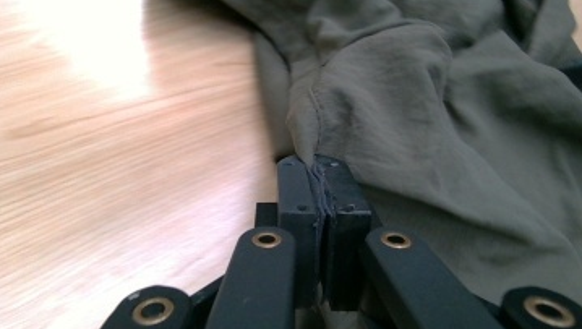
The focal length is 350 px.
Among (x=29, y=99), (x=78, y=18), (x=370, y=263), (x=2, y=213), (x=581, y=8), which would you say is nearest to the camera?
(x=370, y=263)

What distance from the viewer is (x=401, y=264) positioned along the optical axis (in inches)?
2.57

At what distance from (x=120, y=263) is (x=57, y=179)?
5.3 cm

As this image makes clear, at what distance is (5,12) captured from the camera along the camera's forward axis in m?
0.204

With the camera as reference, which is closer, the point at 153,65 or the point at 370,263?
the point at 370,263

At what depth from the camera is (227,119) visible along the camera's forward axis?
0.673 feet

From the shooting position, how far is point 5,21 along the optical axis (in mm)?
201

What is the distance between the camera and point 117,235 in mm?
158

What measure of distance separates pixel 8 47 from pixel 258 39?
0.146 meters

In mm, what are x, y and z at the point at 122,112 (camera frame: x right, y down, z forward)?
(-93, -29, 190)

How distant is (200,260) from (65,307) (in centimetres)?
5.6

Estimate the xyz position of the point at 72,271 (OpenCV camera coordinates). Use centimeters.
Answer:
(-9.3, 4.6, 14.6)

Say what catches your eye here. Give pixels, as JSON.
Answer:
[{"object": "fabric", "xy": [389, 109]}]

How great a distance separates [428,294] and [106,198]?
0.507ft

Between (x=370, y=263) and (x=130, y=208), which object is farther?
(x=130, y=208)

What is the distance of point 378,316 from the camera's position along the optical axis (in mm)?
74

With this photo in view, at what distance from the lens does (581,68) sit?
29.2 centimetres

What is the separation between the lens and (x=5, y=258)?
0.465 ft
